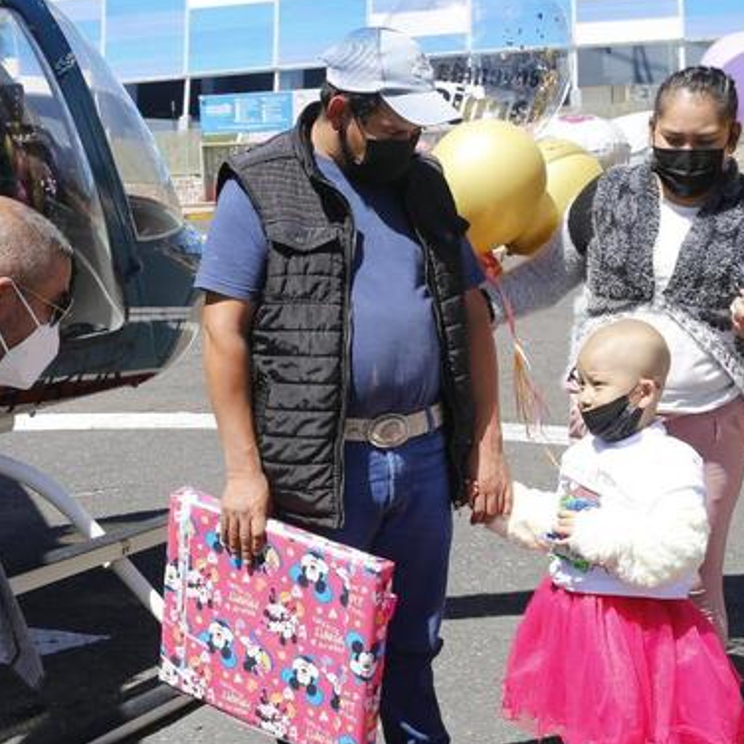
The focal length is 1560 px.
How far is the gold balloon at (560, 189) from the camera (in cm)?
452.0
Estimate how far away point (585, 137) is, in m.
5.184
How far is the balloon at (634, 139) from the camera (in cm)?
551.4
